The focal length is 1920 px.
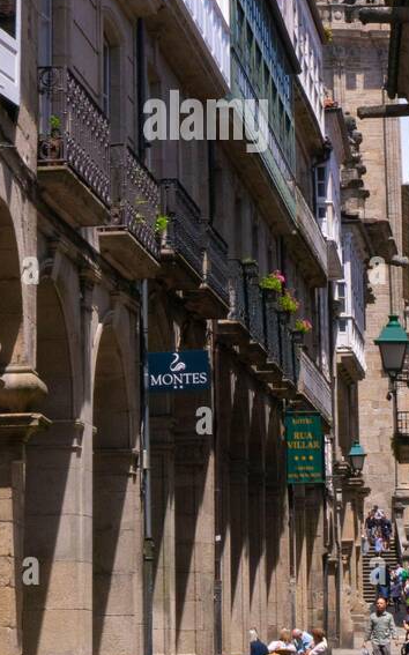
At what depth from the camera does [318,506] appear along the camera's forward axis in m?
45.7

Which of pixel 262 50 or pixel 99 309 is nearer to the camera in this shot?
pixel 99 309

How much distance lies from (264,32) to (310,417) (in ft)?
23.3

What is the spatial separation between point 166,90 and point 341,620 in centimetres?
2880

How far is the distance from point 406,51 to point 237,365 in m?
6.62

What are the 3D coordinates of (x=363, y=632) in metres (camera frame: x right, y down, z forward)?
(4.65, 8.89, 57.03)

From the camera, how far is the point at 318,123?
45848 mm

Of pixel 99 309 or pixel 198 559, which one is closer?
pixel 99 309

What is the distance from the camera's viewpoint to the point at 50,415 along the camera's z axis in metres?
18.5

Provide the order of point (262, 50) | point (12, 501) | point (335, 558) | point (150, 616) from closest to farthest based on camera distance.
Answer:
point (12, 501) < point (150, 616) < point (262, 50) < point (335, 558)

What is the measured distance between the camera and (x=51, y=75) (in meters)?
17.4

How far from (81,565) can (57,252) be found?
3.13 meters

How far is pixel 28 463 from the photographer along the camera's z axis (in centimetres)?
1857

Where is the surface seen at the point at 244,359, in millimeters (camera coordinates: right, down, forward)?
(643, 517, 31106)

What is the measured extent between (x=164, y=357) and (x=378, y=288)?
56398 millimetres

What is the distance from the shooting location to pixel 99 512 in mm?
21494

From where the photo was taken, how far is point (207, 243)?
26881mm

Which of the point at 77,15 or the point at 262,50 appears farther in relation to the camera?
the point at 262,50

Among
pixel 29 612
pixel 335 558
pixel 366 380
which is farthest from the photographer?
pixel 366 380

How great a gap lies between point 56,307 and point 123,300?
3.05 meters

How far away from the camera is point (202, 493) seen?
26385 millimetres

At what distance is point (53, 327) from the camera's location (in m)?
18.4

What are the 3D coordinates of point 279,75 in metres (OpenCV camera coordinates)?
(1.46, -4.93, 37.41)
